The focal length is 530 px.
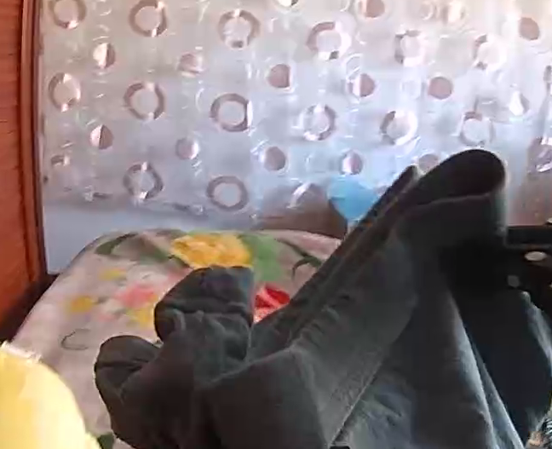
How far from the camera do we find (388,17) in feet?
5.878

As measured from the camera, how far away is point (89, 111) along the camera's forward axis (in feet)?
6.157

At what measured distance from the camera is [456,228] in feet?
0.572

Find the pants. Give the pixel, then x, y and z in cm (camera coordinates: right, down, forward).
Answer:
(375,377), at (2.8, 4.2, 13.9)

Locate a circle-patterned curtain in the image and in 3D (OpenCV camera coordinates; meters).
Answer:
(333, 61), at (0.202, -0.595, 1.842)

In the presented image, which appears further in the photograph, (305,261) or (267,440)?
(305,261)

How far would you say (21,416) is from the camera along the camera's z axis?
0.412m

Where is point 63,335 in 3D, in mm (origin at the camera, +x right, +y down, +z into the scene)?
(-346, 168, 793)

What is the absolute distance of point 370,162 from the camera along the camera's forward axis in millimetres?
1969

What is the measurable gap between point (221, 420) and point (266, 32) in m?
1.861

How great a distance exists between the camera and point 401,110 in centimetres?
190.8

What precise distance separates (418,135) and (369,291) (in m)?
1.893

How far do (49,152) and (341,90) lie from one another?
112.0cm

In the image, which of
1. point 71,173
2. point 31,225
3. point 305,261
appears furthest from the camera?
point 71,173

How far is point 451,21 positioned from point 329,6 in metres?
0.448

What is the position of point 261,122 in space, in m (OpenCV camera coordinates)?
(-0.051, -0.375, 1.904)

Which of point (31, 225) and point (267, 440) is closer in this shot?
point (267, 440)

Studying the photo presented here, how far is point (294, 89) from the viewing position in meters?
1.870

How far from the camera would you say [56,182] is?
1964 millimetres
